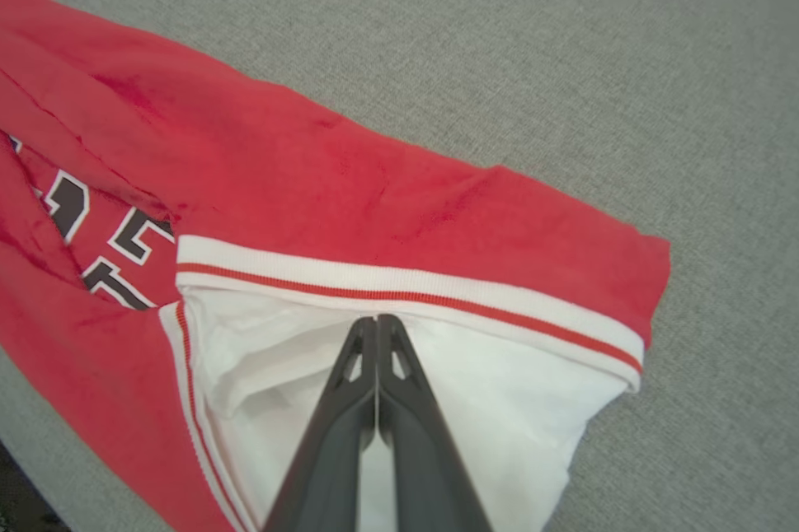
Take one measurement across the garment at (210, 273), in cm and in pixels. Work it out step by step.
Physical span ~ 16.6 cm
Opposite edges: (130, 485), (282, 87)
Span in pixels = sqrt((282 - 130)**2 + (485 - 87)**2) = 426 px
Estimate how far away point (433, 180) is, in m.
0.152
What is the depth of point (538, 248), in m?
0.140
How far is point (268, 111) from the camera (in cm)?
15.9
